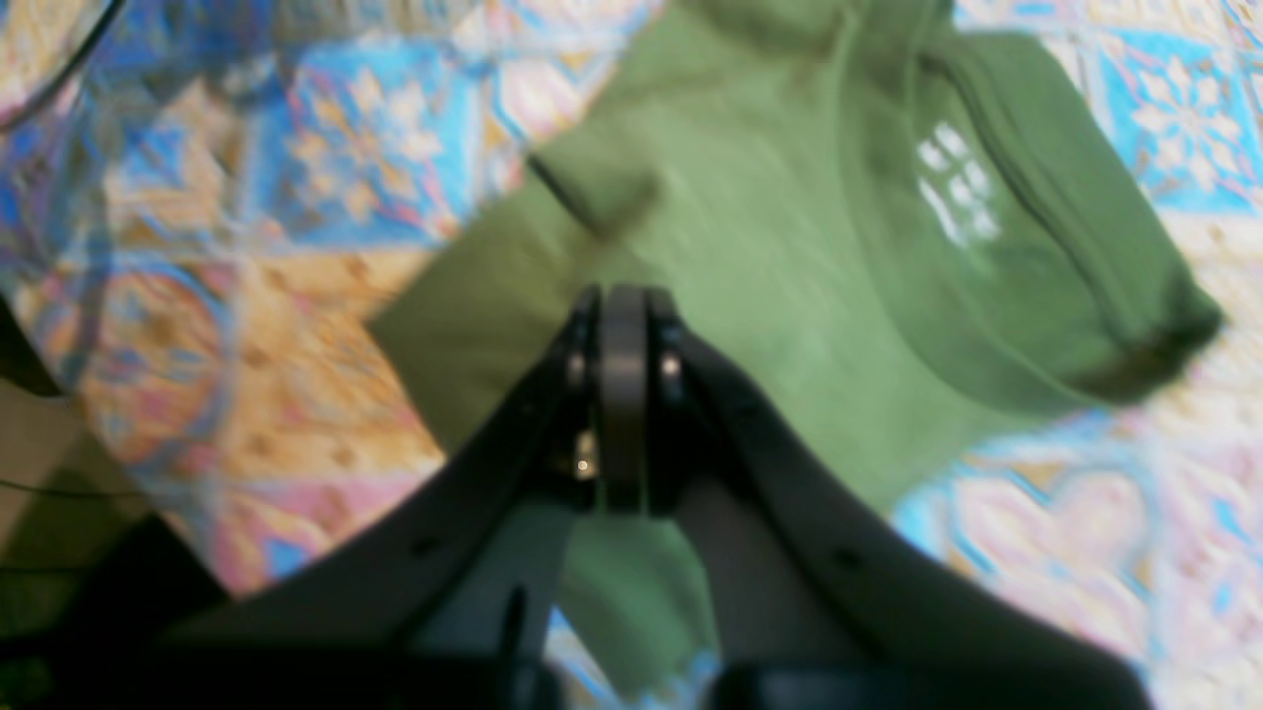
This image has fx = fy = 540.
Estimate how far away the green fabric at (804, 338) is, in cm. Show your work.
Actual span ≈ 20.7 cm
Endpoints: (625, 62), (905, 492)
Apparent span = √((905 − 625)² + (492 − 62)²) = 513 px
Depth = focal length × actual span / apparent span = 540 × 20.7 / 513 = 21.8 cm
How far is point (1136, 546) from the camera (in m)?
0.200
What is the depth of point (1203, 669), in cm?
19.3
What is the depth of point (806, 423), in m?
0.207
